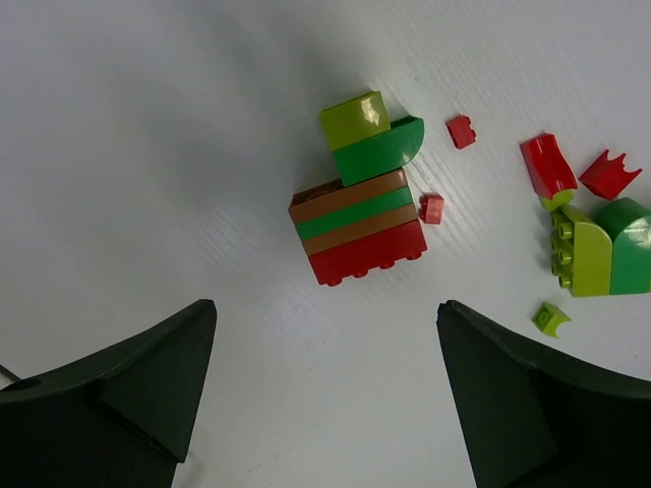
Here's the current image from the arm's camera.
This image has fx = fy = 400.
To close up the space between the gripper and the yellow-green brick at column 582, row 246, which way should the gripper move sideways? right
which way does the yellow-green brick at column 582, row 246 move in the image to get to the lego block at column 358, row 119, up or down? up
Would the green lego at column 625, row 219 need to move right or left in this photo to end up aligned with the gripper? left
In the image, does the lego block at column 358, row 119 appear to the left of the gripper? no
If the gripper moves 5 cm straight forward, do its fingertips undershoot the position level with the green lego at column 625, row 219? yes
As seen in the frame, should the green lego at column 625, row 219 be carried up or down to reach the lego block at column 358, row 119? up
